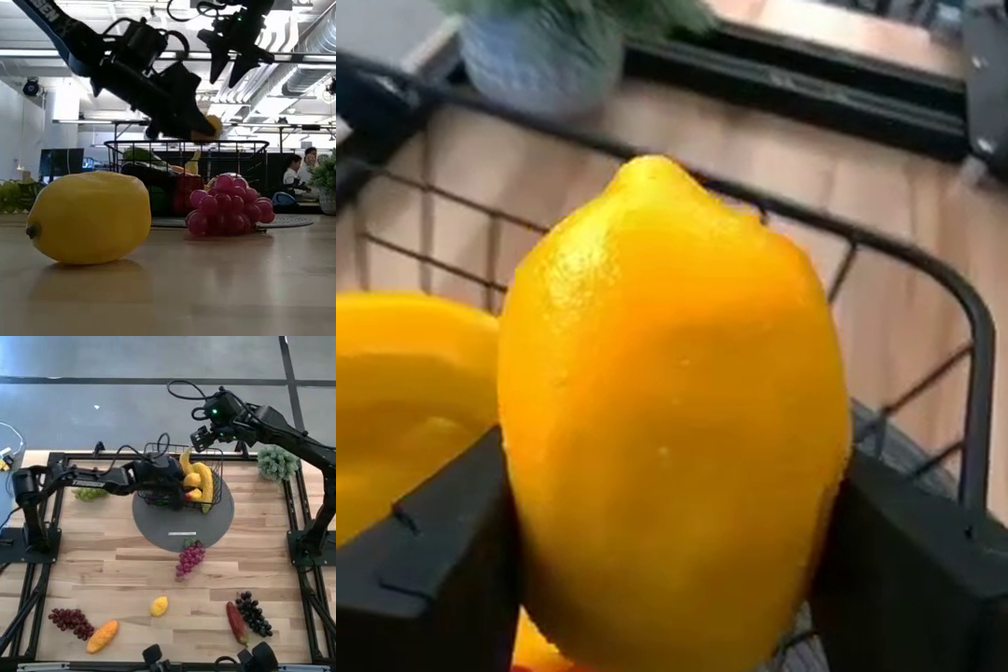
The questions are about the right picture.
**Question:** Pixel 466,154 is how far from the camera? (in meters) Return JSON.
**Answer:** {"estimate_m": 0.382}

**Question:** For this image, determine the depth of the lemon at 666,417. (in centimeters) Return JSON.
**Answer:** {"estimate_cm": 7.7}

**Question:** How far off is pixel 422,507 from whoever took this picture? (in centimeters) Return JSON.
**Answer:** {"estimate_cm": 7.3}

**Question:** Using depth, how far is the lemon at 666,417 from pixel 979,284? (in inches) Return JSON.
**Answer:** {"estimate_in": 13.6}

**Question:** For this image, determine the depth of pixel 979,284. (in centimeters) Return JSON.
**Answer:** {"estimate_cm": 38.1}

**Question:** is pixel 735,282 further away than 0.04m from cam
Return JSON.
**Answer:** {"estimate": true}

